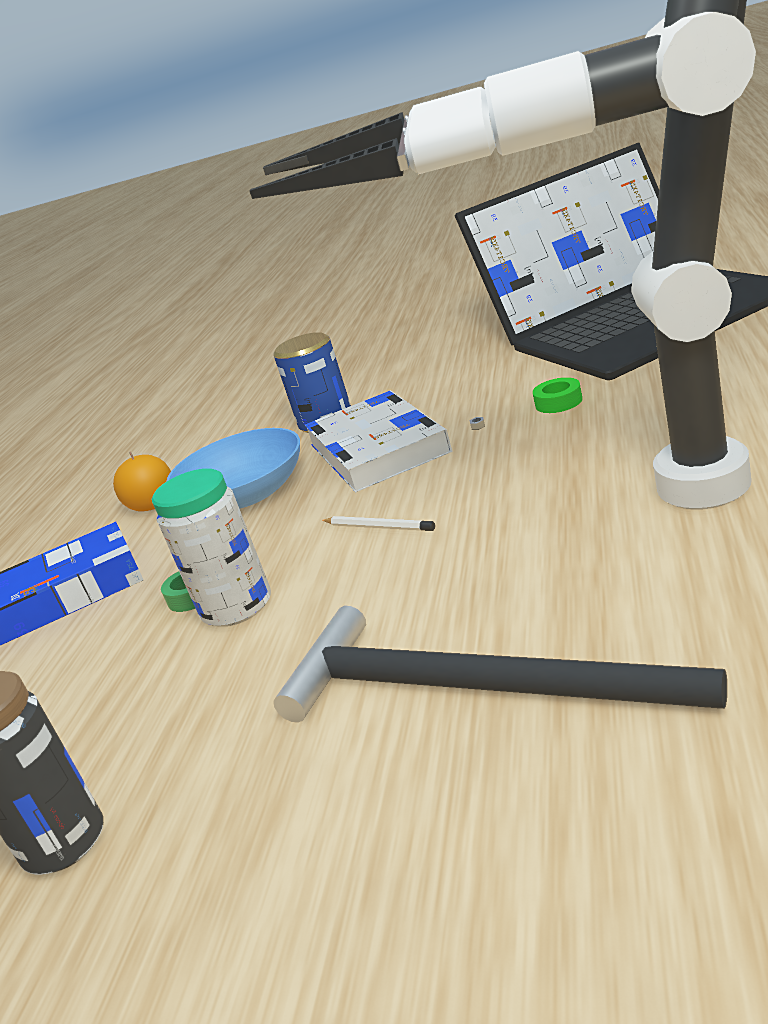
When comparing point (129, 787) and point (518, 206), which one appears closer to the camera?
point (129, 787)

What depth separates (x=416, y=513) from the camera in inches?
36.83

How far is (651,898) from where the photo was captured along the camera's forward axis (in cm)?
49.4

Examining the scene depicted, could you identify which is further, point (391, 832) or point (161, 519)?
point (161, 519)

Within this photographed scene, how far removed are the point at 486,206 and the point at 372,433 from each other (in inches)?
15.64

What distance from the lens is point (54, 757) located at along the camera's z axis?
0.609 metres

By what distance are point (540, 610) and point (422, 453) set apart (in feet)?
1.086

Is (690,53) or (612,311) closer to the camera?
(690,53)

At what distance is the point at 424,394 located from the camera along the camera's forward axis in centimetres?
121.0

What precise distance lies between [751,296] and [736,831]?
0.831 metres

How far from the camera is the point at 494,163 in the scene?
2561 mm

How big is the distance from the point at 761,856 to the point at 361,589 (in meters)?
0.422

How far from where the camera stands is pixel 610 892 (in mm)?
504

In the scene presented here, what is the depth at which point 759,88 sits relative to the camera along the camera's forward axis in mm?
2466

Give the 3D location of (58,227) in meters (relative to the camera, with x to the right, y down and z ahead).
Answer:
(-1.438, -1.257, 4.134)

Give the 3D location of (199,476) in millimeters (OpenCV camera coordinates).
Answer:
(-162, -31, 821)

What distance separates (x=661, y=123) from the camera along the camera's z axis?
7.905 ft
